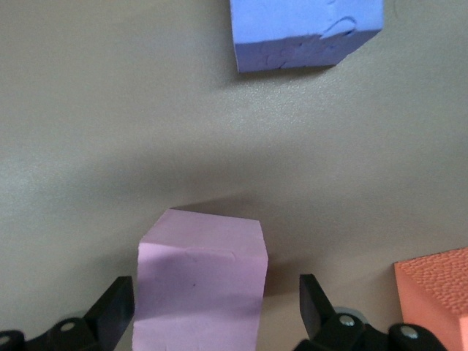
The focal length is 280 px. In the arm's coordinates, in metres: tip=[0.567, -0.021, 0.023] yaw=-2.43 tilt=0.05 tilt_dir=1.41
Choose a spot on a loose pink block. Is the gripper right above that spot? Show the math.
Loose pink block: pixel (201, 282)
Spot straight below the gripper: (216, 279)
Gap right in the picture ≈ -0.005 m
Gap up in the picture ≈ 0.013 m
Picture right, in the arm's axes = (cos(yaw), sin(yaw)) = (cos(-2.43), sin(-2.43)) = (-0.757, -0.653)
Picture up, in the arm's axes = (-sin(yaw), cos(yaw)) = (0.653, -0.757)
Move = gap right · picture right + gap up · picture up = -0.005 · (-0.757, -0.653) + 0.013 · (0.653, -0.757) = (0.012, -0.007) m
New position = tip + move = (0.567, -0.021) + (0.012, -0.007) = (0.579, -0.028) m
Length of the move = √(0.012² + (-0.007)²) = 0.014 m
Lined up (within 0.02 m)? 0.014 < 0.02, so yes
